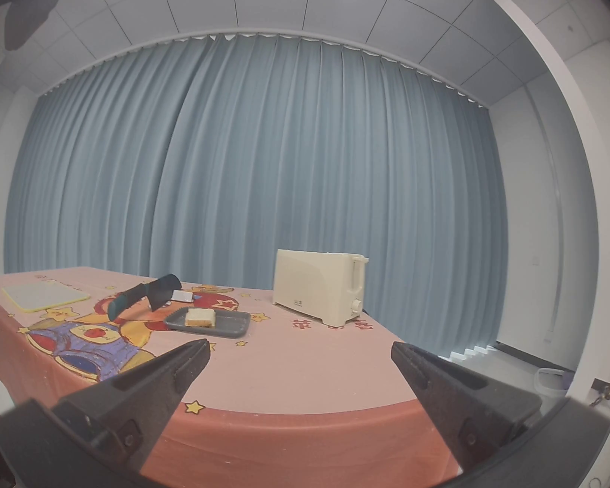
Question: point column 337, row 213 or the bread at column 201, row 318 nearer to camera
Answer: The bread at column 201, row 318

